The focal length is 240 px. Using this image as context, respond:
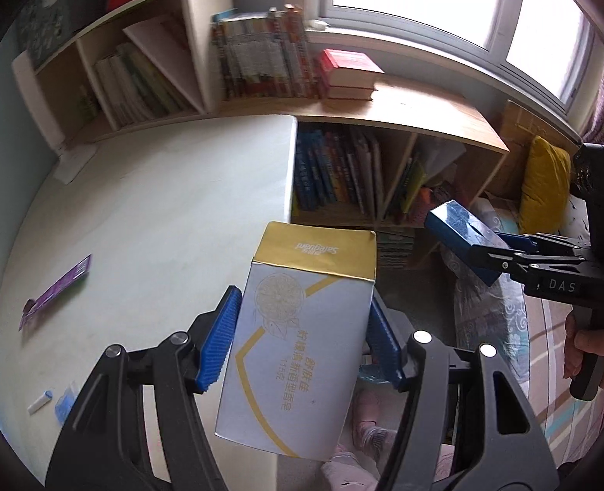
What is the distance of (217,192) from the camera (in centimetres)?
28.1

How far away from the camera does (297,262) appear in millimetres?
107

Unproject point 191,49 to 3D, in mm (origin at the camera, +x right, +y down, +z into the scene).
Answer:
(-182, -318, 258)

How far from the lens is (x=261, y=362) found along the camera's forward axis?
0.091 meters

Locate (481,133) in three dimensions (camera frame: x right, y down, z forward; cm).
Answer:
(44.0, -26.7, 41.1)

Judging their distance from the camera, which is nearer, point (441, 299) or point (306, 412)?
point (306, 412)

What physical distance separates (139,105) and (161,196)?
28.2 centimetres

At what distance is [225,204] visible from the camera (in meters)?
0.272

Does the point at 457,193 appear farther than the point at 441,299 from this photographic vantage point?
No

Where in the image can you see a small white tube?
(40,402)

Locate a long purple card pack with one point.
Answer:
(56, 293)

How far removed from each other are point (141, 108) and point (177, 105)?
0.088 m

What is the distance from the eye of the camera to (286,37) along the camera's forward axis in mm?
303

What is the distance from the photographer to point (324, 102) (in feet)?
1.360

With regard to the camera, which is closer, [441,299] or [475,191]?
[475,191]

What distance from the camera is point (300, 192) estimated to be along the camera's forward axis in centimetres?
65.0

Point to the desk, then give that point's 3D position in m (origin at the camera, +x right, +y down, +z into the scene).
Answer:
(164, 210), at (-0.176, -0.043, 0.268)

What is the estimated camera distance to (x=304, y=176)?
23.54 inches

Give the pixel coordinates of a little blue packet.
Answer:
[66, 400]

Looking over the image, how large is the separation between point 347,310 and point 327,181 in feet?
1.952

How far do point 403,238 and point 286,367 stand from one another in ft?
2.787

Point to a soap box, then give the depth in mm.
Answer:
[300, 342], 93 mm
